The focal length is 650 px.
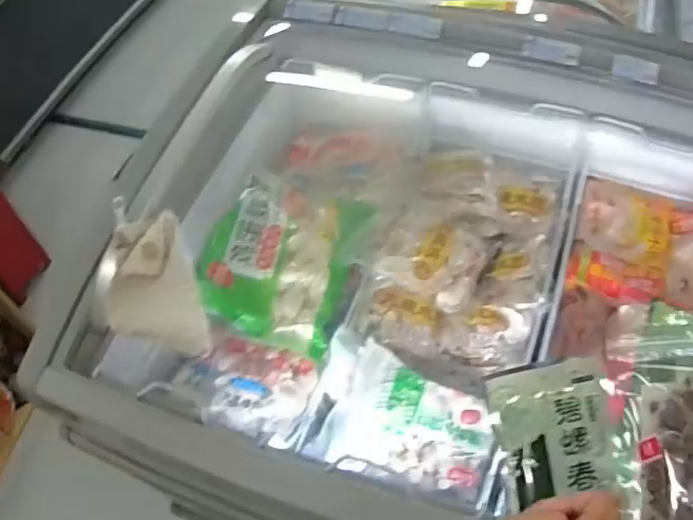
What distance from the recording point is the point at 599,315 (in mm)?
1005

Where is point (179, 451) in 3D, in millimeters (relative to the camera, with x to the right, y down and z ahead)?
(-207, 233, 758)

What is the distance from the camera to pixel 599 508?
39.0 centimetres

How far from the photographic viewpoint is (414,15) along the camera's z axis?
1.069 meters

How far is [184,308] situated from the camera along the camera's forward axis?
0.803m

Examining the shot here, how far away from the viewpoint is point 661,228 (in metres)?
1.002

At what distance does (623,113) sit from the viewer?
96.9 cm

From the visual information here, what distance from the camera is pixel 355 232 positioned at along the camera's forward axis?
1.044m

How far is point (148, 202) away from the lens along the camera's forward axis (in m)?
0.867

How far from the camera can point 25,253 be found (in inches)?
71.83

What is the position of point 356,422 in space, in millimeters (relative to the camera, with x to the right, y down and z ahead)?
(12, 213, 839)
